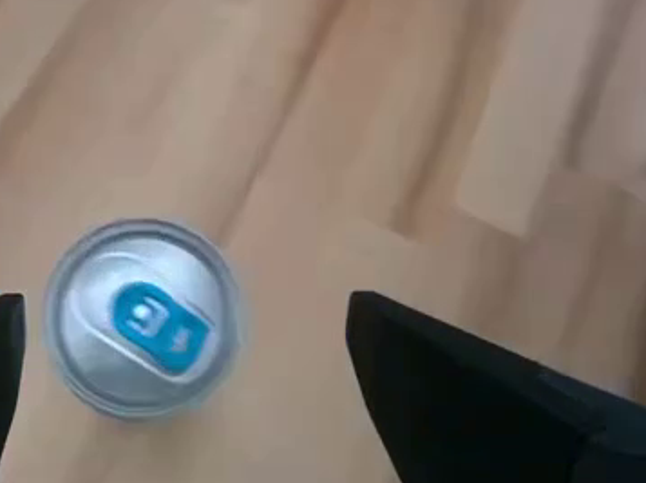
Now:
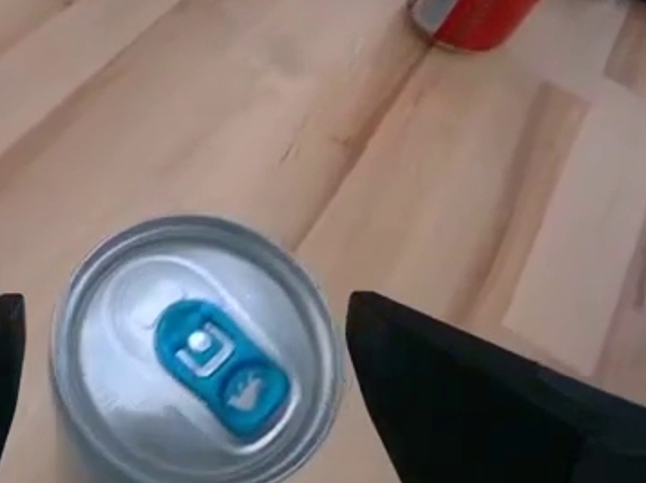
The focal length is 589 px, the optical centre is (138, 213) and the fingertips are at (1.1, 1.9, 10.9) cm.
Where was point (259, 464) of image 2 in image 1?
[191, 386]
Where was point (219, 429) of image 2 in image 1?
[162, 368]
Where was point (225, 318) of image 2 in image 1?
[159, 292]
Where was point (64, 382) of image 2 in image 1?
[55, 349]
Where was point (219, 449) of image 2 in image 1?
[164, 381]
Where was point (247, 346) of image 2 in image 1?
[176, 309]
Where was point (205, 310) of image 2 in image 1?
[144, 288]
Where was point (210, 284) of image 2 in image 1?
[147, 268]
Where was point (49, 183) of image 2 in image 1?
[39, 147]
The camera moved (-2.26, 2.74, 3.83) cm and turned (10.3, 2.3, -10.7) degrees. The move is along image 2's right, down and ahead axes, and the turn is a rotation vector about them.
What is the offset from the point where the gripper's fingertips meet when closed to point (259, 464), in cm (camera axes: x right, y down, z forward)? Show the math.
Match in image 1: (191, 386)
Lens distortion: small
Without the rotation = (191, 386) rotated by (-10.3, -2.3, 10.7) degrees = (125, 513)
Parallax in x = 125 - 259 = -134 px
Pixels from centre = 125 - 138 = -13 px
Depth = (focal length × move right - pixels from centre × move ahead) / parallax = (589 × (-2.26) - (-13) × 3.83) / (-134) = (-1331.14 - (-49.79)) / (-134) = -1281.35 / (-134) = 9.6 cm
Right of the camera = (x - centre x) × depth / focal length = (259 - 138) × 9.6 / 589 = 2.0 cm
Down from the camera = (y - centre y) × depth / focal length = (464 - 213) × 9.6 / 589 = 4.1 cm
From the fingertips = (right, down, depth) - fingertips = (2.0, 4.1, 9.6) - (1.1, 1.9, 10.9) = (0.9, 2.2, -1.3) cm
Between the fingers? maybe
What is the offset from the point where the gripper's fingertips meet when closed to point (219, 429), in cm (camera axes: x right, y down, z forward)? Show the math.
Match in image 1: (162, 368)
Lens distortion: small
Without the rotation = (162, 368) rotated by (-10.3, -2.3, 10.7) degrees = (98, 487)
Parallax in x = 98 - 219 = -121 px
Pixels from centre = 98 - 138 = -40 px
Depth = (focal length × move right - pixels from centre × move ahead) / parallax = (589 × (-2.26) - (-40) × 3.83) / (-121) = (-1331.14 - (-153.2)) / (-121) = -1177.94 / (-121) = 9.7 cm
Right of the camera = (x - centre x) × depth / focal length = (219 - 138) × 9.7 / 589 = 1.3 cm
Down from the camera = (y - centre y) × depth / focal length = (429 - 213) × 9.7 / 589 = 3.6 cm
From the fingertips = (right, down, depth) - fingertips = (1.3, 3.6, 9.7) - (1.1, 1.9, 10.9) = (0.2, 1.7, -1.2) cm
Between the fingers? maybe
